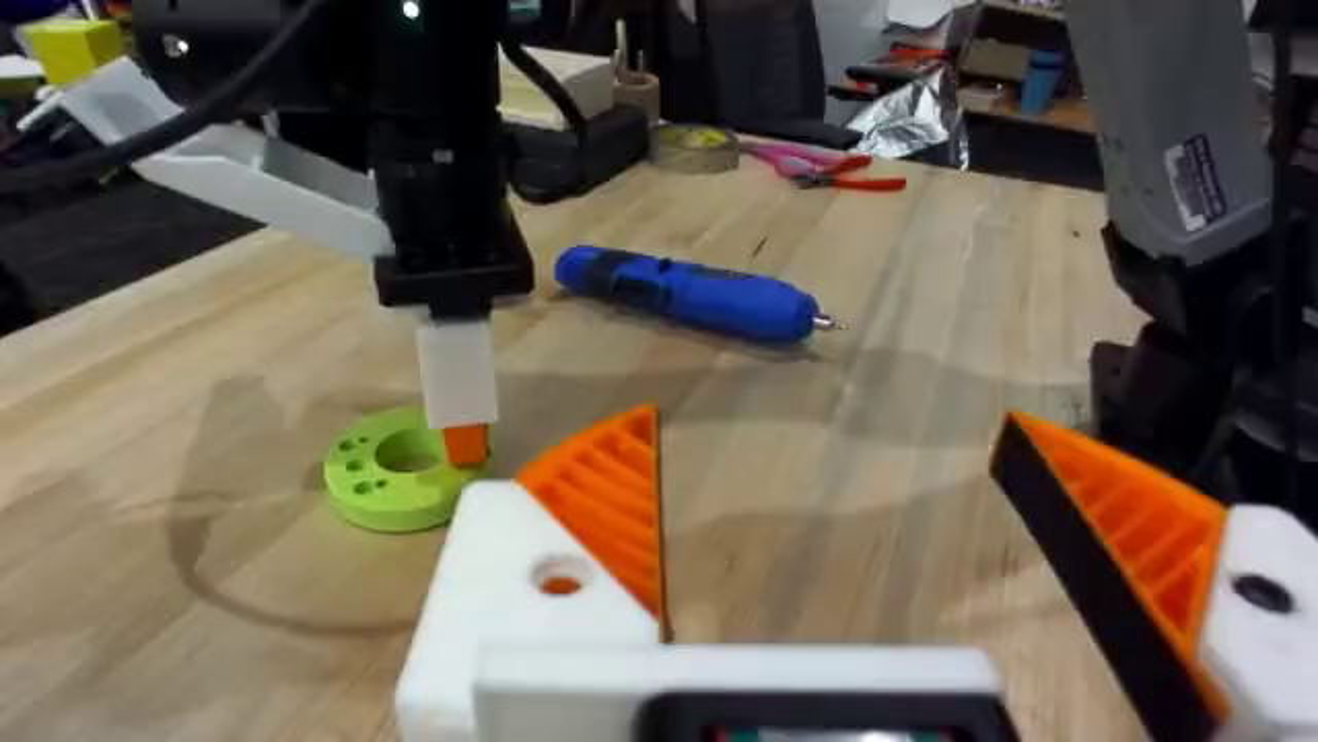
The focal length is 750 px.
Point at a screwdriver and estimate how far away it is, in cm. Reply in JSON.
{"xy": [690, 293], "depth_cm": 54.2}
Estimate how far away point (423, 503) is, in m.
0.377
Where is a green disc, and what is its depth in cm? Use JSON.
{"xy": [396, 468], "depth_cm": 42.0}
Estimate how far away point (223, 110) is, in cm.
24.8
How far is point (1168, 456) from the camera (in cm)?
42.1
